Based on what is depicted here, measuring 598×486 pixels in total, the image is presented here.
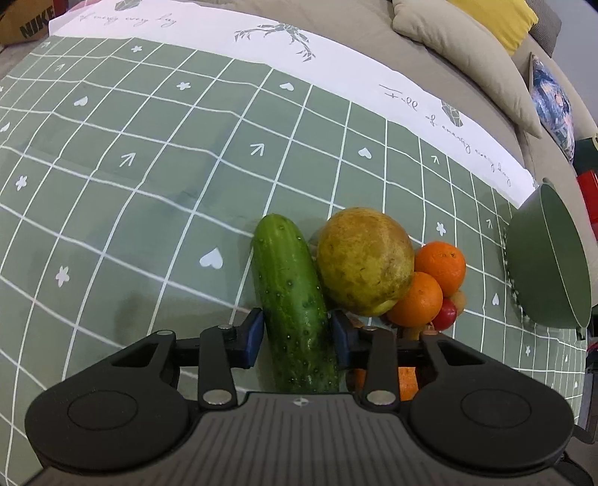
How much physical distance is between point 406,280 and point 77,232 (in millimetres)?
215

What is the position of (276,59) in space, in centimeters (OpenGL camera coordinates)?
(-2.8, 22.3, -27.2)

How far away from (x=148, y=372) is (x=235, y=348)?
39 millimetres

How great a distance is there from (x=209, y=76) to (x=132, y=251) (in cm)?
19.1

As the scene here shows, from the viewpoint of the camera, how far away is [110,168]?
16.9 cm

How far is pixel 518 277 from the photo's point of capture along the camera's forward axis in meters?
0.249

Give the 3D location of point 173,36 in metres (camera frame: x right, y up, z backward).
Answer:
(-0.156, 0.263, -0.241)

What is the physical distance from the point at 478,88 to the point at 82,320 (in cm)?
75.3

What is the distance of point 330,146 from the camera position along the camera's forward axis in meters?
0.243

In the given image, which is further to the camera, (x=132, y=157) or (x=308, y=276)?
(x=132, y=157)

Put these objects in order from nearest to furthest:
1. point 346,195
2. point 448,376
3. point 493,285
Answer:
point 448,376 → point 346,195 → point 493,285

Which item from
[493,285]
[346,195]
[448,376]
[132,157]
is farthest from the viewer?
[493,285]

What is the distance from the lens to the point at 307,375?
0.132 meters

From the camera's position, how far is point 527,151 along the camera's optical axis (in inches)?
19.68

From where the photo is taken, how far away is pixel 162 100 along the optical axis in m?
0.203

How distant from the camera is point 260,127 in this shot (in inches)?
8.84

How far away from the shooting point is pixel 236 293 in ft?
0.568

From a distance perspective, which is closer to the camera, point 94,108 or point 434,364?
point 434,364

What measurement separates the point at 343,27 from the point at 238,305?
478 mm

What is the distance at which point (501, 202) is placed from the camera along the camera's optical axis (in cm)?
32.6

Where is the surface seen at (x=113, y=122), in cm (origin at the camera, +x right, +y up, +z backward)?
(-16.1, 10.9, -18.1)

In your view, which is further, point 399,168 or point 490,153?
point 490,153

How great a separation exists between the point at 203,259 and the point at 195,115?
13.0 centimetres
